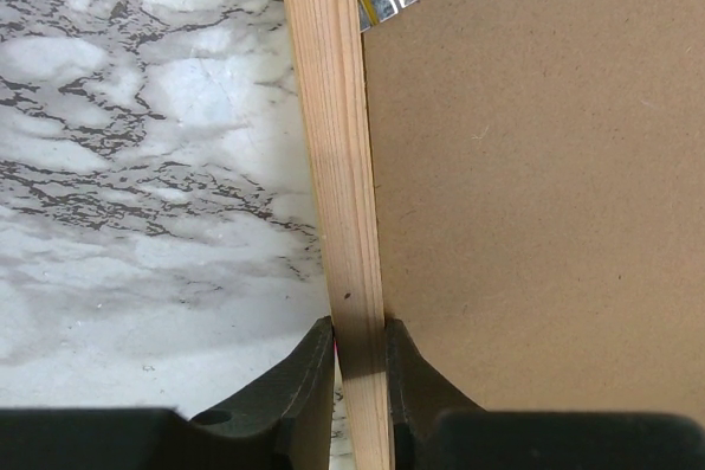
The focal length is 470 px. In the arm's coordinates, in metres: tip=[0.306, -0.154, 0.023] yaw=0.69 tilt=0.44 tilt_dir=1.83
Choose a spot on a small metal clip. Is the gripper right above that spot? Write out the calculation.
Small metal clip: at (380, 1)
Spot straight below the gripper: (361, 329)
Offset right in the image ≈ 0.007 m
Offset up in the image ≈ 0.092 m
Image right, in the arm's axes = (cos(yaw), sin(yaw)) = (cos(0.69), sin(0.69)) = (0.771, 0.637)
Image up, in the arm's axes = (-sin(yaw), cos(yaw)) = (-0.637, 0.771)
Move = offset right · image right + offset up · image up = 0.007 · (0.771, 0.637) + 0.092 · (-0.637, 0.771) = (-0.053, 0.075) m
Target = tip + move = (0.306, -0.154) + (-0.053, 0.075) = (0.253, -0.079) m
Length of the move = √((-0.053)² + 0.075²) = 0.092 m
Lined up (within 0.02 m)? 0.092 ≥ 0.02, so no
